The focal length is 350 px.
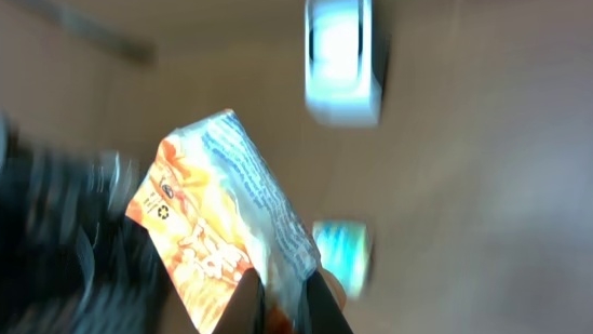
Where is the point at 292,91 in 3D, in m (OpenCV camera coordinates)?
(-0.007, -0.117, 0.542)

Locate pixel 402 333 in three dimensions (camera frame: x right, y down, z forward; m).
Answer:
(0.115, 0.180, 0.382)

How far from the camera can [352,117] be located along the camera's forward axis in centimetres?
46.1

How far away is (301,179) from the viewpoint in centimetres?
49.6

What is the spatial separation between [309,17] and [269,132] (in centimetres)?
18.5

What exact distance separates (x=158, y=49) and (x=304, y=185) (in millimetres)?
532

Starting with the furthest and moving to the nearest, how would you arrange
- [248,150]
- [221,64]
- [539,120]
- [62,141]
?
[62,141]
[221,64]
[539,120]
[248,150]

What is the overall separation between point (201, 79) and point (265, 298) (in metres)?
0.654

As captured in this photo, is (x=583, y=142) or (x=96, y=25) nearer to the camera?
(x=583, y=142)

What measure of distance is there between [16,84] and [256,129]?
0.591m

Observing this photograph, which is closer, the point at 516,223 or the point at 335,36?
the point at 516,223

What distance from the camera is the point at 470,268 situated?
1.179ft

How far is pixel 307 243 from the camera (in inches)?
3.51

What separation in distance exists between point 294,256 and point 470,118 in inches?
14.50

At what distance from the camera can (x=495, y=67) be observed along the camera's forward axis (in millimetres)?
386

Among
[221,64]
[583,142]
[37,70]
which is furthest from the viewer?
[37,70]

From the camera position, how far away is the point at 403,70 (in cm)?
44.6

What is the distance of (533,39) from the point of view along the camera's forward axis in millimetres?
371

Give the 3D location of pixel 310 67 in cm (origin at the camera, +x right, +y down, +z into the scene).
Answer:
(1.8, -12.4, 43.6)

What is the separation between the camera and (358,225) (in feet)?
1.430

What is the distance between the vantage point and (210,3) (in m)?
0.561

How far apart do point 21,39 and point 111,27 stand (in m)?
0.190

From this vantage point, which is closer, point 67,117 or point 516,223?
point 516,223
